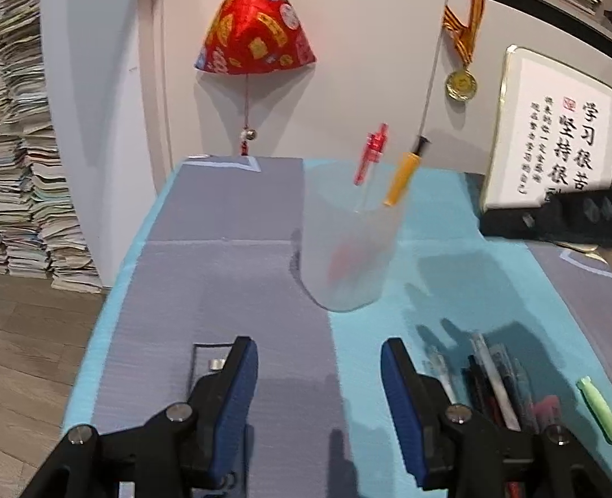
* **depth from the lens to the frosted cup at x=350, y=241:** 22.6 cm.
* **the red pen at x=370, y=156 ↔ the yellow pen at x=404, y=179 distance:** 3.7 cm.
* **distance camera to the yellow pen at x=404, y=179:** 22.6 cm.
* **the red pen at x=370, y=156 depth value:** 25.0 cm.
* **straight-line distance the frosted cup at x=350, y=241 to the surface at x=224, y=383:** 15.1 cm.
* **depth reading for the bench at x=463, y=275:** 31.2 cm.
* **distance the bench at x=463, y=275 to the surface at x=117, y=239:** 74.8 cm.
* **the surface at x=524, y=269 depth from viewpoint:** 32.5 cm.
